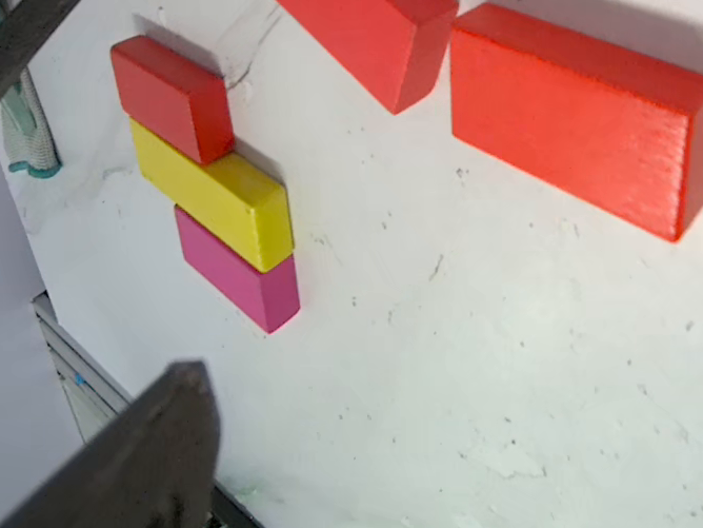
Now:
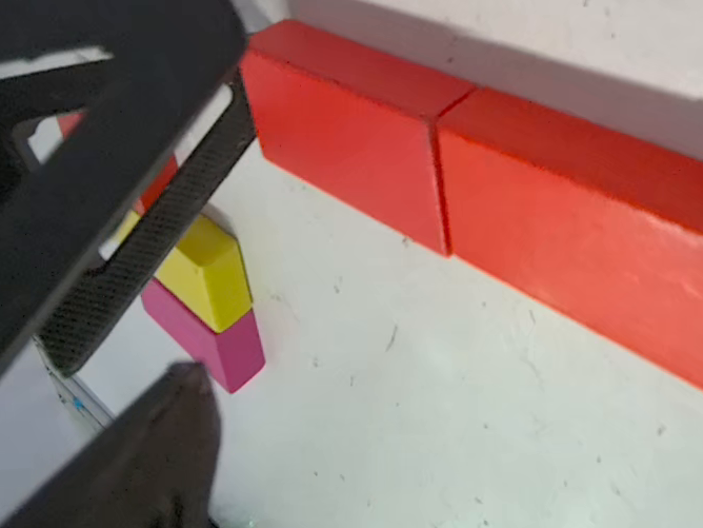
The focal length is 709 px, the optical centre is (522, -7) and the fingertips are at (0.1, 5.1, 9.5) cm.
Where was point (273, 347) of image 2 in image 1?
[311, 291]
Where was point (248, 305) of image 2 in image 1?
[290, 249]
